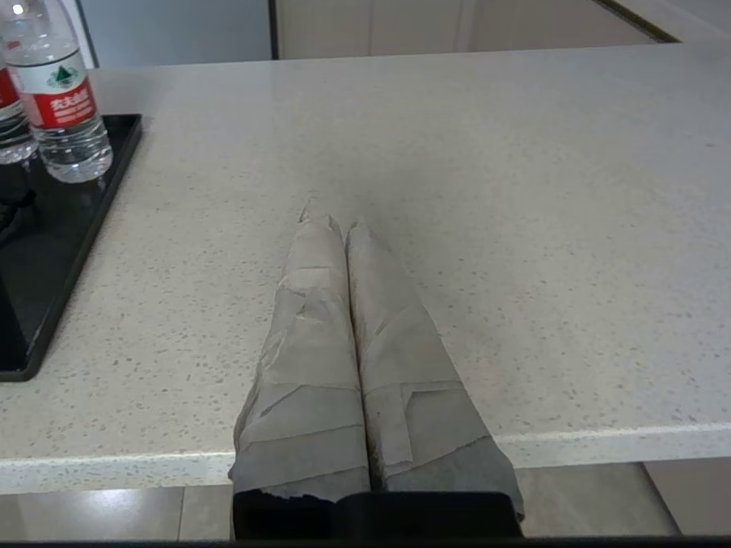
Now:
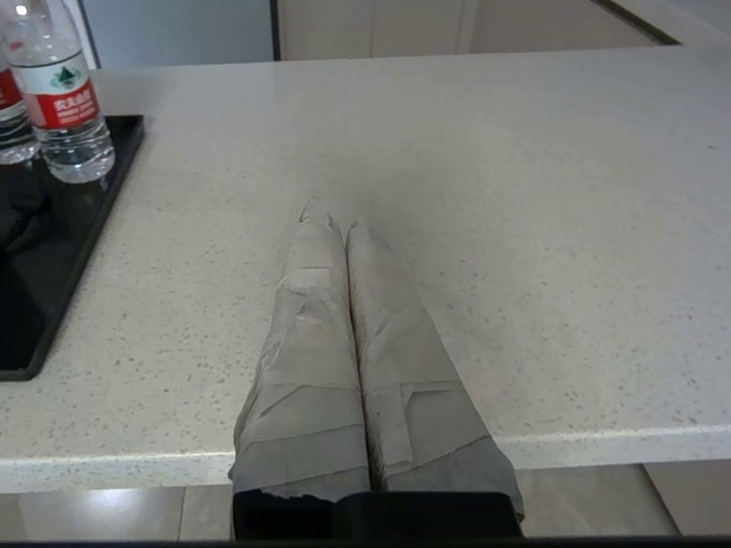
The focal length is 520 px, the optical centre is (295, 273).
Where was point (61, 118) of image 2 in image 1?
[58, 117]
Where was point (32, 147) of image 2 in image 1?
[29, 147]
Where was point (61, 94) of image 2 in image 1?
[58, 94]
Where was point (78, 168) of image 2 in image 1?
[75, 168]
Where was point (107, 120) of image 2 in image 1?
[104, 119]
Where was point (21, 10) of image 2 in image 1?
[18, 9]
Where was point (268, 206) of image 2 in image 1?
[267, 205]
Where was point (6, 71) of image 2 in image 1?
[3, 71]
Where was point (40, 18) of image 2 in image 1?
[37, 17]
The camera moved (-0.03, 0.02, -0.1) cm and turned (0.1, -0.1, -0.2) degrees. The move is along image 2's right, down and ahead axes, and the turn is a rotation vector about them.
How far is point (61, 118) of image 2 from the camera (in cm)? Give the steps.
In image 1: (58, 117)
Lens distortion: small
With the camera's turn undone = (58, 117) rotated by (-0.1, 0.1, 0.2) degrees = (60, 117)
Shift in x = 60 − 61 = -1 px, too small to triangulate
Depth ≈ 46.8 cm
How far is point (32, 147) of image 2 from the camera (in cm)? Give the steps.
In image 1: (29, 147)
Lens distortion: small
With the camera's turn undone = (29, 147) rotated by (-0.1, 0.1, 0.2) degrees = (31, 147)
Shift in x = 31 − 32 = -1 px, too small to triangulate
Depth ≈ 53.3 cm
